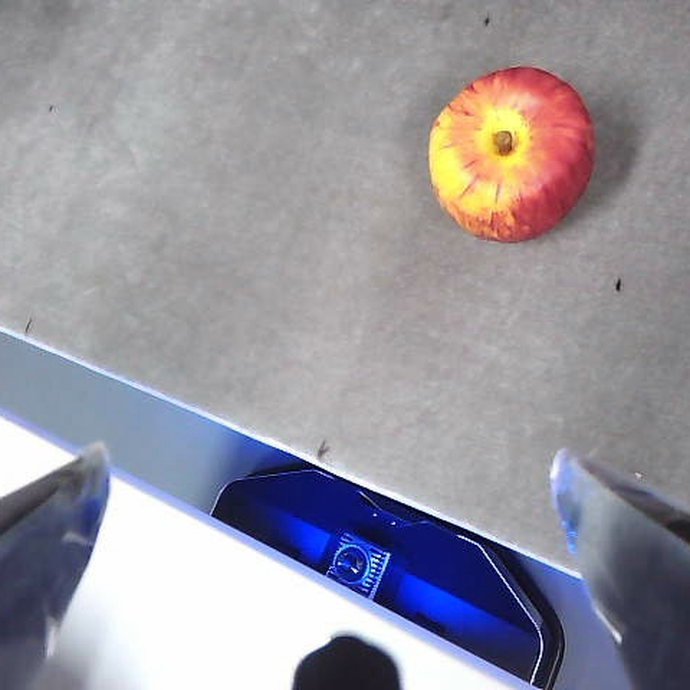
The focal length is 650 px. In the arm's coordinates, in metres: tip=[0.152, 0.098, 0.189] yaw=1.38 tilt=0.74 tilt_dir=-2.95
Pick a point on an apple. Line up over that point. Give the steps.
Apple: pixel (511, 154)
Spot straight below the gripper: (459, 512)
Error right in the picture ≈ 0.038 m
Error up in the picture ≈ 0.142 m
Picture right, in the arm's axes = (cos(yaw), sin(yaw)) = (cos(1.38), sin(1.38)) = (0.190, 0.982)
Picture up, in the arm's axes = (-sin(yaw), cos(yaw)) = (-0.982, 0.190)
Move = error right × picture right + error up × picture up = 0.038 × (0.190, 0.982) + 0.142 × (-0.982, 0.190) = (-0.132, 0.064) m
Target = tip + move = (0.152, 0.098) + (-0.132, 0.064) = (0.020, 0.162) m
Distance to move = √((-0.132)² + 0.064²) = 0.147 m
Lined up already (within 0.02 m)? 0.147 ≥ 0.02, so no
